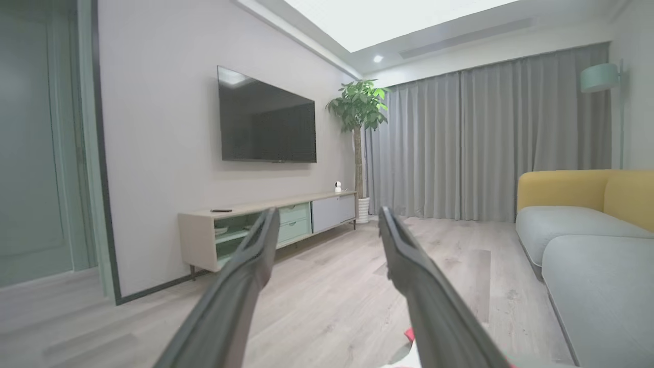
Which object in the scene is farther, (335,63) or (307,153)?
(335,63)

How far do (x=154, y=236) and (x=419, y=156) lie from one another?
3.462m

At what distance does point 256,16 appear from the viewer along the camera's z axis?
227.7 cm

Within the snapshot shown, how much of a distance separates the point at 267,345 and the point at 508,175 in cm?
349.0

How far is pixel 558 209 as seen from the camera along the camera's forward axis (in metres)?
1.931

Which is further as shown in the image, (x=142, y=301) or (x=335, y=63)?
(x=335, y=63)

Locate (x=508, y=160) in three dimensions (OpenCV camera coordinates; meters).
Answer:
(2.350, -0.453, 3.188)

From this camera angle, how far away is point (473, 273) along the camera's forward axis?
1.723 metres

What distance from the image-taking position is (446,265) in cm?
189.6

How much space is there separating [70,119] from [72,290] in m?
1.443

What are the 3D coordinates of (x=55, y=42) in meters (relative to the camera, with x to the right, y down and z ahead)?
(-2.314, -1.298, 1.952)

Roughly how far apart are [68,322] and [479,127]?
434.9 cm

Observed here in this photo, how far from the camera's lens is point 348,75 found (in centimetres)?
371.1

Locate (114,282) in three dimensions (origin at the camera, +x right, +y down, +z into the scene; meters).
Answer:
(-1.291, 0.533, 1.463)

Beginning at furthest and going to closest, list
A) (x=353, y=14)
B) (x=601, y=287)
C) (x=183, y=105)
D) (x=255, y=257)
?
(x=353, y=14), (x=183, y=105), (x=601, y=287), (x=255, y=257)

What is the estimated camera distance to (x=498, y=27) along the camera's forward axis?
2860 mm

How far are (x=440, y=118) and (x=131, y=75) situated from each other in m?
3.556

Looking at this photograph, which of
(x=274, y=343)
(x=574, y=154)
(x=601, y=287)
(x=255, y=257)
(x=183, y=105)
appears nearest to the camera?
(x=255, y=257)

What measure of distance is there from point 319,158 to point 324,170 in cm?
17.6

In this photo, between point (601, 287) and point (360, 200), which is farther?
point (360, 200)

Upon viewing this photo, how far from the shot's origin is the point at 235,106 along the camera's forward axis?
2004mm

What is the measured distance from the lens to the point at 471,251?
7.126ft

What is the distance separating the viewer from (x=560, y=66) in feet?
9.307
